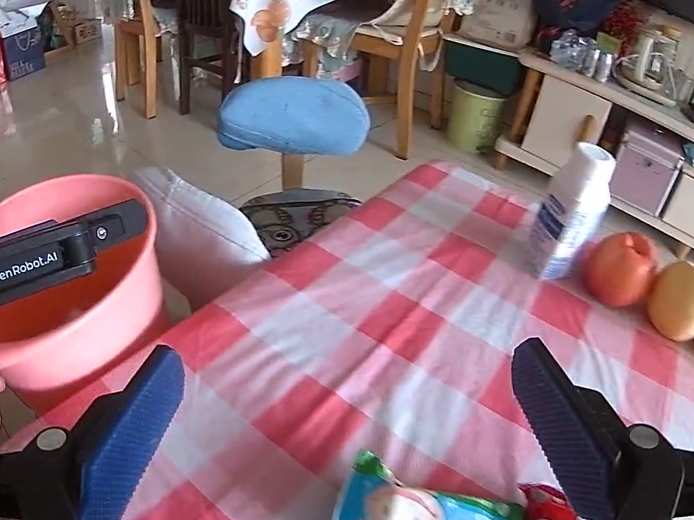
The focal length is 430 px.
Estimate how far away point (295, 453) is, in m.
0.244
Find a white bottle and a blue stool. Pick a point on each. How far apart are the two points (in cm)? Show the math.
White bottle: at (571, 215), depth ≈ 34.7 cm
Blue stool: at (291, 116), depth ≈ 71.5 cm
Gap in the image plane ≈ 34.1 cm
Depth gap = 71.5 - 34.7 = 36.8 cm
Total distance = sqrt(gap in the image plane^2 + depth gap^2) = sqrt(34.1^2 + 36.8^2) = 50.2 cm
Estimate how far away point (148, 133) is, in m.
1.587
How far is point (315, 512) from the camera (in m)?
0.214
